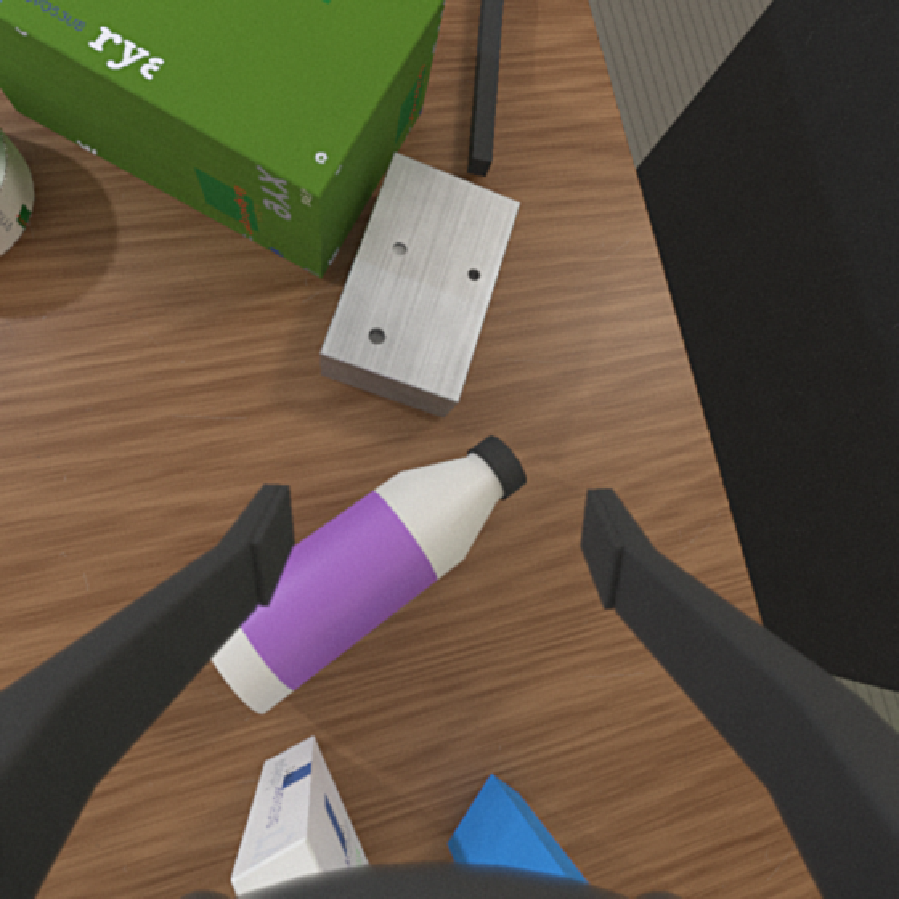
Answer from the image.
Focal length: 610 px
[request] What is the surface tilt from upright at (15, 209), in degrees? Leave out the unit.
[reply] 0
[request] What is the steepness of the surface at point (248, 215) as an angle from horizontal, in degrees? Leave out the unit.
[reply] 90
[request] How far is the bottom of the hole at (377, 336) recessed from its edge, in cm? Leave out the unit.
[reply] 0.7
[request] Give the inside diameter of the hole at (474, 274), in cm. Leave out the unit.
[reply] 0.7
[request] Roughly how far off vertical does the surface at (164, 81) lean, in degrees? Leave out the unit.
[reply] 90
